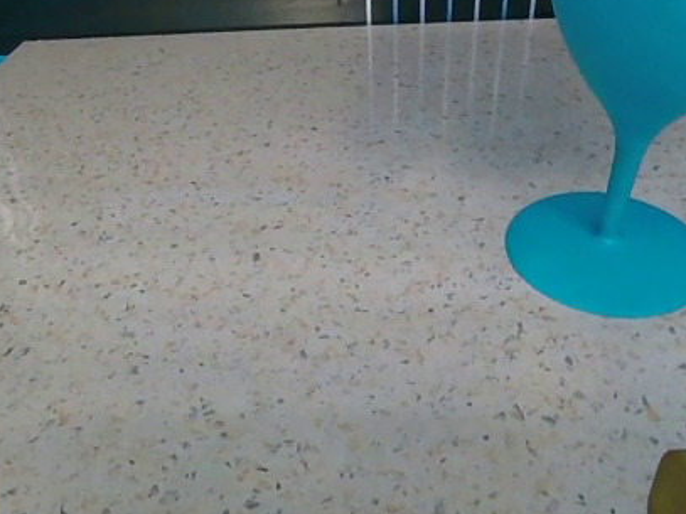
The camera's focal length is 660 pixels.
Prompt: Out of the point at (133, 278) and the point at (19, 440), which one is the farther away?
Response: The point at (133, 278)

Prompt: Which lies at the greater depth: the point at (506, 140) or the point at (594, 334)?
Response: The point at (506, 140)

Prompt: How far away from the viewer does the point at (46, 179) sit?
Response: 32.9 cm

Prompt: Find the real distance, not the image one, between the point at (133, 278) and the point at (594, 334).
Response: 17.8 cm

